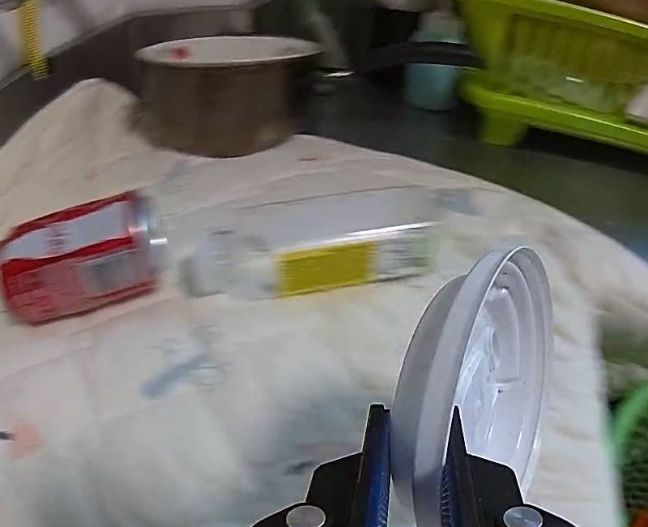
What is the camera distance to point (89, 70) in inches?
19.92

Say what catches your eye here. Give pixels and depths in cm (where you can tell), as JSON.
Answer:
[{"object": "cream quilted cloth", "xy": [152, 420], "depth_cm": 24.8}, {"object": "round white plastic lid", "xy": [476, 375]}]

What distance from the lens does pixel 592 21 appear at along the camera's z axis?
38.4cm

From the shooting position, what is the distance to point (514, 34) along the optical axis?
17.03 inches

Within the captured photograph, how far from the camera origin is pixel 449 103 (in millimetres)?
585

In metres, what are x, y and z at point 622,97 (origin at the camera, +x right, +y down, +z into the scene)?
(0.306, -0.183, 0.438)

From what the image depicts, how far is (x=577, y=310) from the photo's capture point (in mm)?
302

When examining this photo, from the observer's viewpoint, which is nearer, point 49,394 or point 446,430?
point 446,430

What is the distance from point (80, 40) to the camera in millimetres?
484

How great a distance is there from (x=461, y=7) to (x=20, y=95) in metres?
0.448

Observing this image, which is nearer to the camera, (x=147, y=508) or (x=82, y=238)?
(x=147, y=508)

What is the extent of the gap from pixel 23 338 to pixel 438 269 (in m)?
0.293

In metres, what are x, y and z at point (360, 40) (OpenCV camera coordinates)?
(0.039, -0.301, 0.626)

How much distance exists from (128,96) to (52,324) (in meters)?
0.355

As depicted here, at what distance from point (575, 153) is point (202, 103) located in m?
0.409

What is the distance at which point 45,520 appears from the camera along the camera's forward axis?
0.199m

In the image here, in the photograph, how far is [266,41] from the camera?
0.542 meters

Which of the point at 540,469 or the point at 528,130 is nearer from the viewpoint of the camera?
the point at 540,469
